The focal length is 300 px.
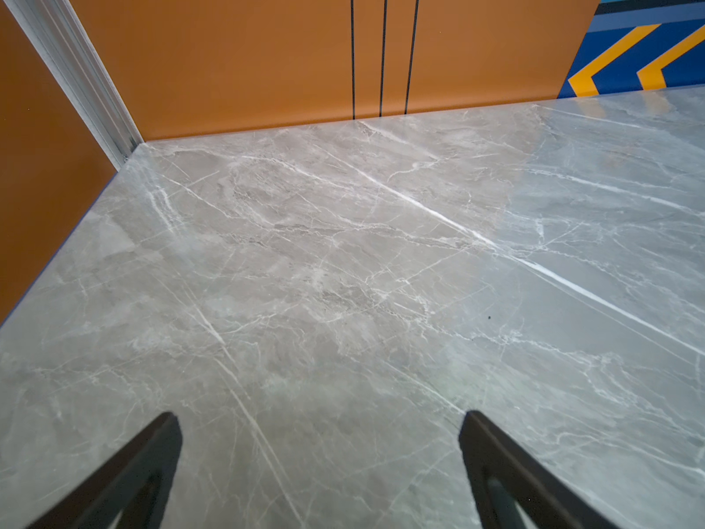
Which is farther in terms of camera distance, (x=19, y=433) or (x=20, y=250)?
(x=20, y=250)

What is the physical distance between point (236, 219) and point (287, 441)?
0.188 m

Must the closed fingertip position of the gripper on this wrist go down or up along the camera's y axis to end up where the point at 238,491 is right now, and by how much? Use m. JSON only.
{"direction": "down", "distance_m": 0.059}

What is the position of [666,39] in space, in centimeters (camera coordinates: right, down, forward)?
(37.4, -25.3, 39.3)

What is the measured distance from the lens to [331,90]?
1.290 ft

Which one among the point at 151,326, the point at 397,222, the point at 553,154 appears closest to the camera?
the point at 151,326

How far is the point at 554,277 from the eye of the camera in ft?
0.734

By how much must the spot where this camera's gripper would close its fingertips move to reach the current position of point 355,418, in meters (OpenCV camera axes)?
(0.011, 0.031, 0.072)

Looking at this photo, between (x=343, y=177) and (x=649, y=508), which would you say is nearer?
(x=649, y=508)

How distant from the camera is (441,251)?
24.1 centimetres

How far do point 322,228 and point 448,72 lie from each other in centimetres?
28.5

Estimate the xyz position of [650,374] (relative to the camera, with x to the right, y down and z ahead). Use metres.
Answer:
(0.163, 0.056, 0.183)

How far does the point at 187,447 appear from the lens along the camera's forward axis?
15.7 centimetres

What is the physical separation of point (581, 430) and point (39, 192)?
49.8 centimetres

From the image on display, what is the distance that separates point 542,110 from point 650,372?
0.305 meters

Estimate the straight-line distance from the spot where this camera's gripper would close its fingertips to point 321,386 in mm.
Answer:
85

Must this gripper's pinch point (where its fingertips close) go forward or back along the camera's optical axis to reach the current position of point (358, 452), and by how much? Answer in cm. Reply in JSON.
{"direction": "forward", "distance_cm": 6.2}

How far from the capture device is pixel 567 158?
1.025 feet

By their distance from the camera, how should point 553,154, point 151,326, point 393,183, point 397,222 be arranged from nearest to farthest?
1. point 151,326
2. point 397,222
3. point 393,183
4. point 553,154

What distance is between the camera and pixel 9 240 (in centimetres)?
25.6

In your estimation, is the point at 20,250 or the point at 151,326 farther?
the point at 20,250

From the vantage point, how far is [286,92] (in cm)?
38.9

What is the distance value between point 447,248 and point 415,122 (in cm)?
19.9

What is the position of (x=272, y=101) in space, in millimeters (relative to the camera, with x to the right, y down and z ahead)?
(-112, -211, 394)

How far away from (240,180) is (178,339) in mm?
177

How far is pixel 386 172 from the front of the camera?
0.309 meters

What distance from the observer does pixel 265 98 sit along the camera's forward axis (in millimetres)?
391
